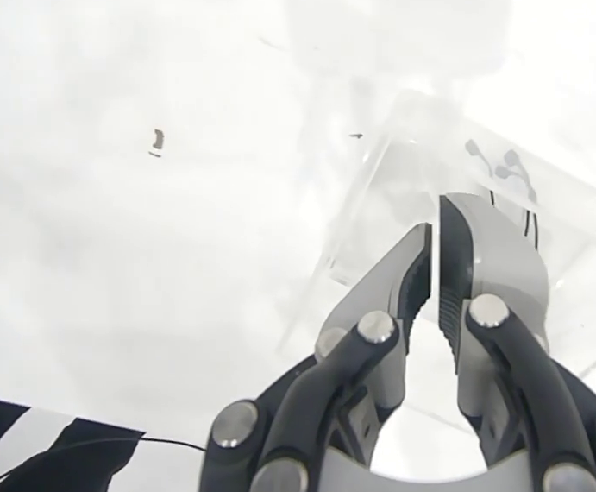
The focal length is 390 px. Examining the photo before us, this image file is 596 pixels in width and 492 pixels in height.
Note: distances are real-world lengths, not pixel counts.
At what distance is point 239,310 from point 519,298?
15.4 cm

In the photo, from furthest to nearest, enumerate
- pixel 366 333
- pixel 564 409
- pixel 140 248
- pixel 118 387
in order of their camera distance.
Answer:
pixel 118 387 → pixel 140 248 → pixel 366 333 → pixel 564 409

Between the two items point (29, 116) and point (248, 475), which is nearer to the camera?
point (248, 475)

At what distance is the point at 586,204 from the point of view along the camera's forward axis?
0.113m

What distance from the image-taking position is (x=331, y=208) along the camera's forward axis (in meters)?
0.156

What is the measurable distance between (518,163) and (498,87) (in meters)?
0.027

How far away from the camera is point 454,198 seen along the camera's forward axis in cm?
9.2

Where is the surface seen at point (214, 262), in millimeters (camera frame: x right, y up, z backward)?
(-33, -7, -197)

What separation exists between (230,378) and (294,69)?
0.177 meters

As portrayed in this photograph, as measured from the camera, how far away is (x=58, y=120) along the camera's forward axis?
0.592 feet

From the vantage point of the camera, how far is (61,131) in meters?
0.183

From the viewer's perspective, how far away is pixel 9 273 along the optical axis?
0.811 feet

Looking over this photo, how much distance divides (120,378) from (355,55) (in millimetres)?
235

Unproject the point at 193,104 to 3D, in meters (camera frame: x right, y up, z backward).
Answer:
(-0.034, 0.051, -0.154)

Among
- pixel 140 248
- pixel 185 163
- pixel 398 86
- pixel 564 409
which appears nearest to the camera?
pixel 564 409

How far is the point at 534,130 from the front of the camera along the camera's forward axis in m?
0.108

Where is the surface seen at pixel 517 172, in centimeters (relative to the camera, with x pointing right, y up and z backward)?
(7.6, 2.6, -11.8)

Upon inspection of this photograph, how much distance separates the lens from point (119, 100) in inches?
6.48

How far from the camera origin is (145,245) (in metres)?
0.205

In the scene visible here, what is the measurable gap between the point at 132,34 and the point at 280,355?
153 mm

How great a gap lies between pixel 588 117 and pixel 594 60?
18mm

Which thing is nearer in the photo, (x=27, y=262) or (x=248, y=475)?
(x=248, y=475)

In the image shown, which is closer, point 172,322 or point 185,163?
point 185,163
